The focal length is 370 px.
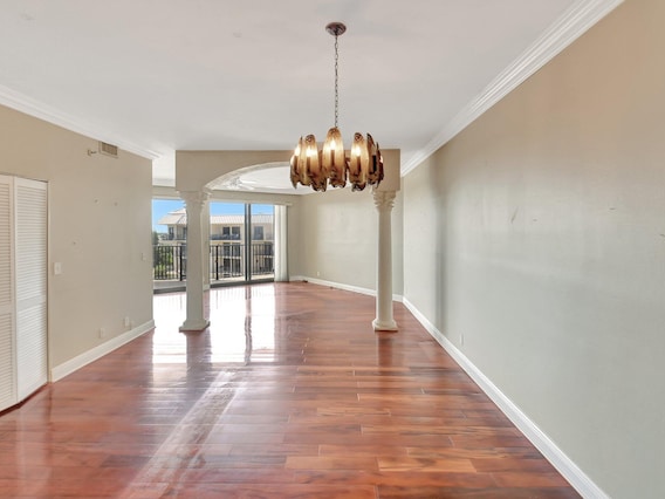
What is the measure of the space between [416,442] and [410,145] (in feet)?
12.3

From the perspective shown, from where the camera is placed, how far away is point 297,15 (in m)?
2.10

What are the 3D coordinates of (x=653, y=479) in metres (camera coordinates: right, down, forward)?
(1.39, 1.00, 1.61)

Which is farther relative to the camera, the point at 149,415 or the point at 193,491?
the point at 149,415

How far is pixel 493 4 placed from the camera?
6.52 ft

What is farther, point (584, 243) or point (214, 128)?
point (214, 128)

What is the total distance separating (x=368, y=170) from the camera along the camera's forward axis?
2.59m

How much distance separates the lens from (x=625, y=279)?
175 cm

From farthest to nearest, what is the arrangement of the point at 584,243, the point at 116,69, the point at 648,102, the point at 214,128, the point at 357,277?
1. the point at 357,277
2. the point at 214,128
3. the point at 116,69
4. the point at 584,243
5. the point at 648,102

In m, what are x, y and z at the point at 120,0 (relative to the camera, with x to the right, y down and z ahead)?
(-1.10, -1.29, 1.96)

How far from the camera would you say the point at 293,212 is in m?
10.9

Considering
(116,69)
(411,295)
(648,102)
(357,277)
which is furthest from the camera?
(357,277)

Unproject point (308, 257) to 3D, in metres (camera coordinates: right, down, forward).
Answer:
(-0.69, 0.22, 10.80)

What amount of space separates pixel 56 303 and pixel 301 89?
3.21 metres

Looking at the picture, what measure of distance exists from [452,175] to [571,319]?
2504mm

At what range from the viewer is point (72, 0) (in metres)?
1.96

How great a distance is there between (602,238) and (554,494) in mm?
1454

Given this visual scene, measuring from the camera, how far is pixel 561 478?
2225 millimetres

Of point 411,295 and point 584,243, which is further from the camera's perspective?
point 411,295

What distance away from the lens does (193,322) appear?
5595 millimetres

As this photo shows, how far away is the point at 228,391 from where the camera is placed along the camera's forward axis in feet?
11.3

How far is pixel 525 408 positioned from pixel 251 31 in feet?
10.3

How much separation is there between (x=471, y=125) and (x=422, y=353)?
261 cm
